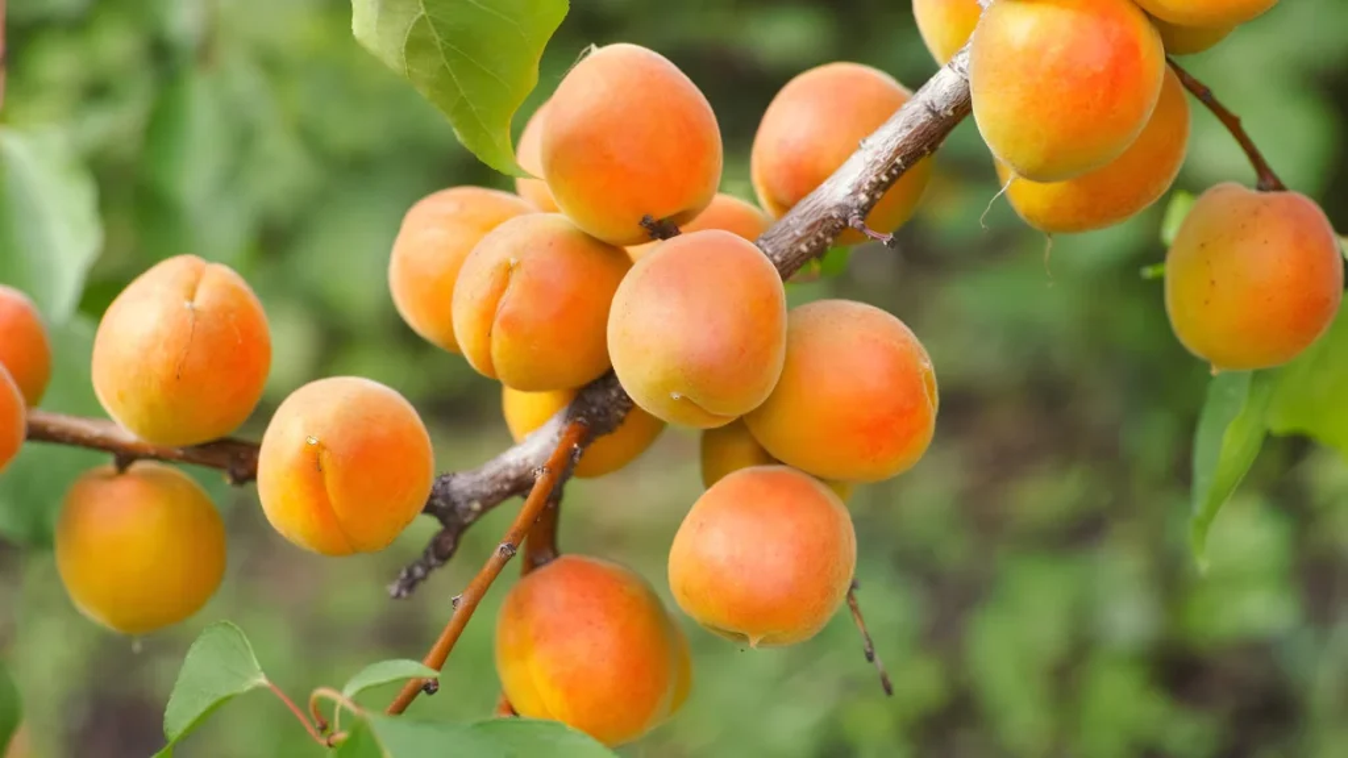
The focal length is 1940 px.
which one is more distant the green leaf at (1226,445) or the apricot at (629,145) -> the green leaf
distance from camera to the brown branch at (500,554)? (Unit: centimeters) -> roughly 41.7 cm
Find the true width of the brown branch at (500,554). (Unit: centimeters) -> roughly 0.4 cm
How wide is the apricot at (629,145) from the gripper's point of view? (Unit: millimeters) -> roughly 44 mm
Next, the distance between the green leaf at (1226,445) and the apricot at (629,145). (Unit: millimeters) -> roughly 191 mm
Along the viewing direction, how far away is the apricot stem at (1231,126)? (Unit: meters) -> roughly 0.494 m
